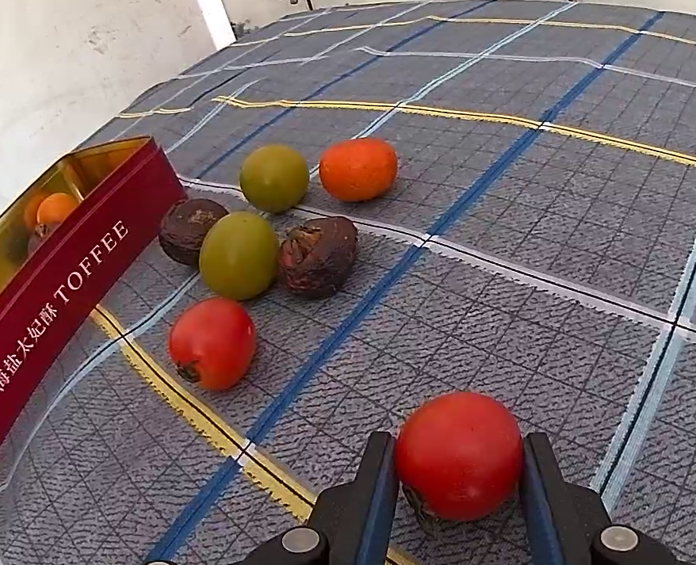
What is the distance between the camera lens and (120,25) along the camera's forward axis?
59.83 inches

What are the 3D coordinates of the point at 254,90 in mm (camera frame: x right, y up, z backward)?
(-99, 188, -453)

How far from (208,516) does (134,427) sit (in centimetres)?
5.8

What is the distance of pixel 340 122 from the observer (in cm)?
32.4

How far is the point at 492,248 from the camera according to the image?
0.186 metres

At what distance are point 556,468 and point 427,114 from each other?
0.824 ft

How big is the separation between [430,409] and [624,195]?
0.467ft

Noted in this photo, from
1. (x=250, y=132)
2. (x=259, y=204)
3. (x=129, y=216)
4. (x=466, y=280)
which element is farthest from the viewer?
(x=250, y=132)

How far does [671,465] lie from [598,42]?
0.357 m

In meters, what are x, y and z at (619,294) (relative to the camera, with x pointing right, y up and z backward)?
(0.093, -0.003, -0.149)

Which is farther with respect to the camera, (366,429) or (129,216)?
(129,216)

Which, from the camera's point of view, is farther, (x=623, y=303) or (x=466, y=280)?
(x=466, y=280)

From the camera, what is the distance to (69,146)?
61.19 inches

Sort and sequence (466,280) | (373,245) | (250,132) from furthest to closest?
(250,132)
(373,245)
(466,280)

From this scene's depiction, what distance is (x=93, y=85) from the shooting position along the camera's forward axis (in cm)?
153.6

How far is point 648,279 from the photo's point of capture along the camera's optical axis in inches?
5.88

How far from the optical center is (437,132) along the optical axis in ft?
0.888

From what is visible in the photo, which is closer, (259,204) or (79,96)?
(259,204)

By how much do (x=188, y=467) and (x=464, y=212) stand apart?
152 millimetres

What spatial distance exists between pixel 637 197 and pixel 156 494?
8.89 inches

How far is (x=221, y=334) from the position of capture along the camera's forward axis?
167mm

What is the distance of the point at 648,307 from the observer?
0.463ft

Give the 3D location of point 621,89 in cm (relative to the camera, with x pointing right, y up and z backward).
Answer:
(16.5, 12.8, -25.7)
